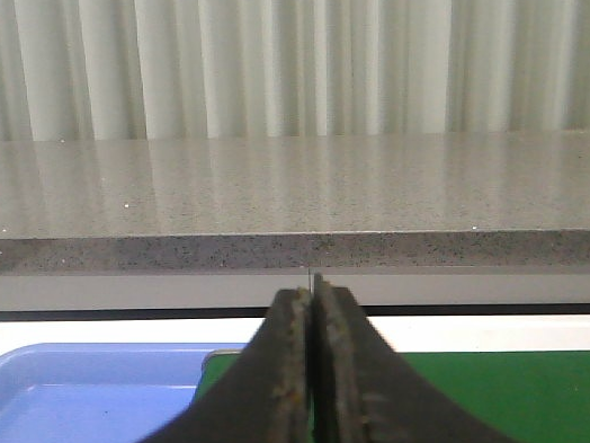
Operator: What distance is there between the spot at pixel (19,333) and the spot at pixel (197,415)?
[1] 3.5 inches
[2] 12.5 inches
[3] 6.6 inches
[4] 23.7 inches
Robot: [4] 23.7 inches
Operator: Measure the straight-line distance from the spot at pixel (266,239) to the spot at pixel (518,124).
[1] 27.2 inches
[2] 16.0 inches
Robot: [1] 27.2 inches
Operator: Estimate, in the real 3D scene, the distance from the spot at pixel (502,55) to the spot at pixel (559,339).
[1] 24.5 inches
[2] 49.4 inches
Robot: [1] 24.5 inches
